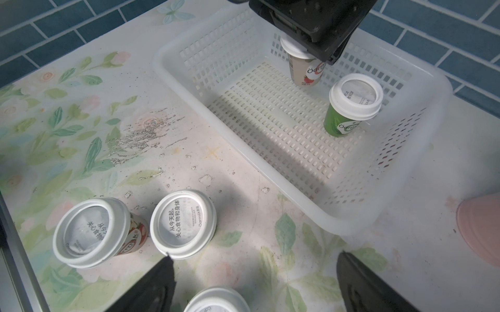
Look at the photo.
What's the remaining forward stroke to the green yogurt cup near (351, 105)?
Roughly 185 mm.
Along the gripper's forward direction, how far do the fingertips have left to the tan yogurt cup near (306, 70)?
I'd say 194 mm.
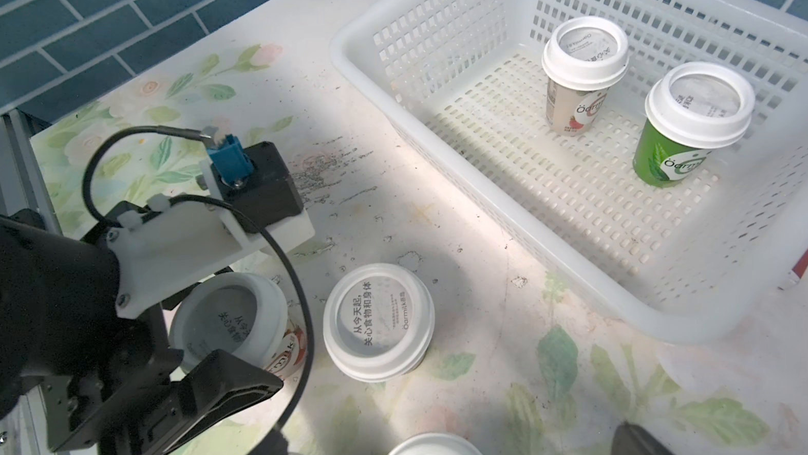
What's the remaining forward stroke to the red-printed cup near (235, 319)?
Roughly 123 mm.
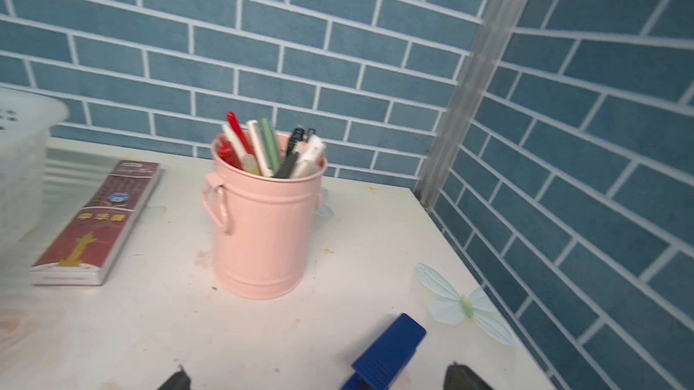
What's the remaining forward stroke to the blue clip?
Roughly 80 mm.
